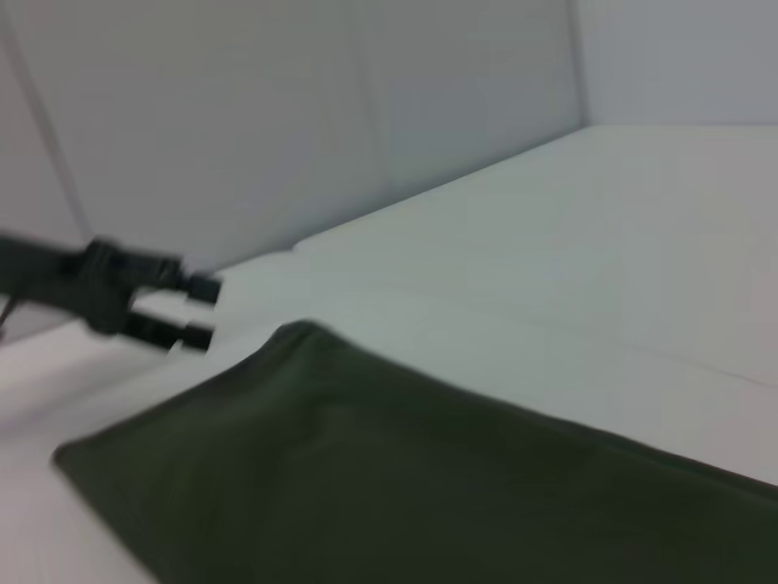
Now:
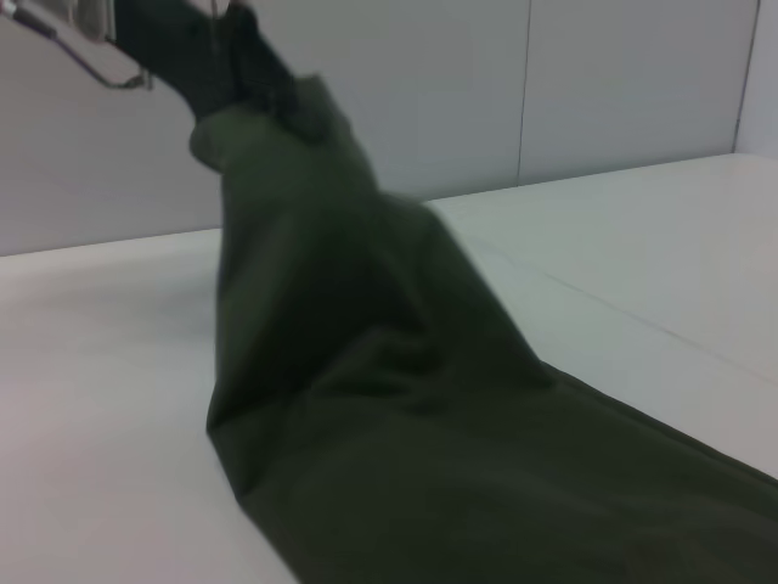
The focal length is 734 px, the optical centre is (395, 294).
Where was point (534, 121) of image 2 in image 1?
[395, 138]
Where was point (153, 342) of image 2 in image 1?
[38, 453]
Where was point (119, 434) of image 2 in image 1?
[10, 563]
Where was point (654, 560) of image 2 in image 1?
[546, 559]
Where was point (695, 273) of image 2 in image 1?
[565, 255]
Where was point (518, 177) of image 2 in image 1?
[393, 194]
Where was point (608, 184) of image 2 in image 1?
[479, 183]
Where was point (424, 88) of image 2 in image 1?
[279, 129]
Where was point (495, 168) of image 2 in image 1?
[369, 191]
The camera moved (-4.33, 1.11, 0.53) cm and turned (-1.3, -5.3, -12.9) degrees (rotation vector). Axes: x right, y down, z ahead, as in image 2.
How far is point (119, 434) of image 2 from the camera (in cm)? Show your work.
Match in image 1: (10, 563)
Lens distortion: small
Corrected for the turn = (10, 563) rotated by (1.3, 5.3, 12.9) degrees = (49, 452)
Shift in x = 49 - 119 = -70 px
Pixels from centre = 49 - 395 = -346 px
Depth = (focal length * move right - pixels from centre * move ahead) / shift = (734 * (-4.33) - (-346) * 0.53) / (-70) = (-3178.22 - (-183.38)) / (-70) = -2994.84 / (-70) = 42.8 cm
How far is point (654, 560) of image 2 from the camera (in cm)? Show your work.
Match in image 1: (546, 559)
Lens distortion: small
Corrected for the turn = (546, 559) rotated by (1.3, 5.3, 12.9) degrees = (554, 580)
Shift in x = 554 - 654 = -100 px
Pixels from centre = 554 - 395 = 159 px
Depth = (focal length * move right - pixels from centre * move ahead) / shift = (734 * (-4.33) - 159 * 0.53) / (-100) = (-3178.22 - 84.27) / (-100) = -3262.49 / (-100) = 32.6 cm
